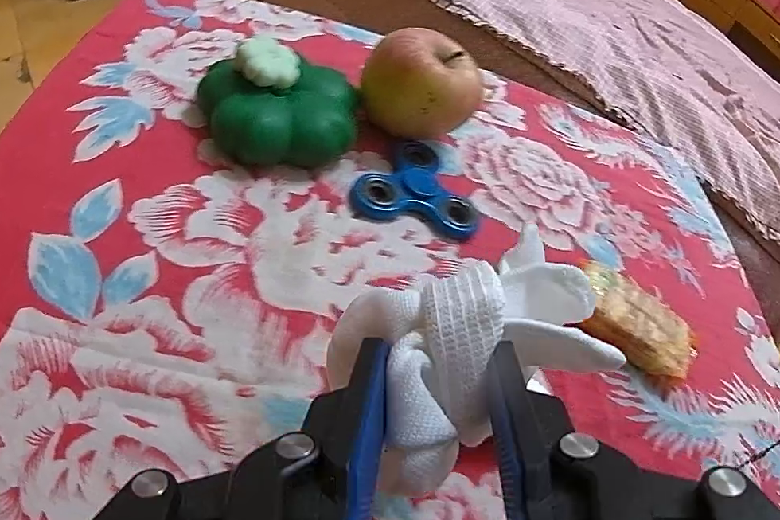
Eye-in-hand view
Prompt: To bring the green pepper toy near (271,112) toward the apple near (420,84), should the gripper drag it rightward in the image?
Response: yes

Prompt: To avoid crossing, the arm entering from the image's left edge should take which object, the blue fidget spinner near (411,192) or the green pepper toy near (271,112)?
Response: the green pepper toy

